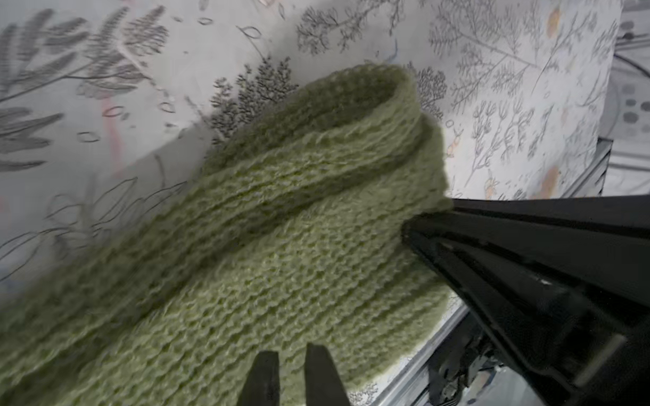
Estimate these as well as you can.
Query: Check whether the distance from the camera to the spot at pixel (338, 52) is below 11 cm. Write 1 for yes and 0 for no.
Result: 0
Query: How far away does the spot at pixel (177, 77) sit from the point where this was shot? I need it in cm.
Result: The spot at pixel (177, 77) sits about 11.0 cm away.
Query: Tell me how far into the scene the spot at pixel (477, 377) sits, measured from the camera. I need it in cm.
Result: The camera is 38.6 cm from the spot at pixel (477, 377).
